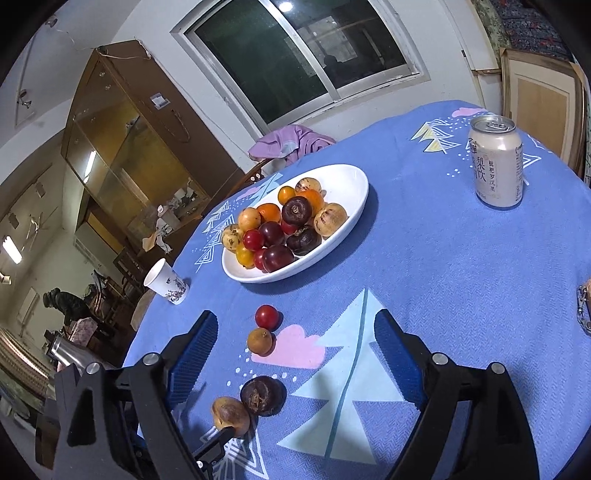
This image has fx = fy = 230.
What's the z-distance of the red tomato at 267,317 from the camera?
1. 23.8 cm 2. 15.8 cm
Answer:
1
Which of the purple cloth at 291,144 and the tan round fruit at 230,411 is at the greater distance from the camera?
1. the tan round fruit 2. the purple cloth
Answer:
2
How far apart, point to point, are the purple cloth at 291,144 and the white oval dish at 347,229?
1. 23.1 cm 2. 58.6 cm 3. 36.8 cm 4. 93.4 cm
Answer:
4
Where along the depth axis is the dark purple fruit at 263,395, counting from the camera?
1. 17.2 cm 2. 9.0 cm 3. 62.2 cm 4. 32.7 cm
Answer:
1
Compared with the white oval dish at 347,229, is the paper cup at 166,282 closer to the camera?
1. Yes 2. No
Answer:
2
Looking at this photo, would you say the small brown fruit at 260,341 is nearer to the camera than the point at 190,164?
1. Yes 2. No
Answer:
1
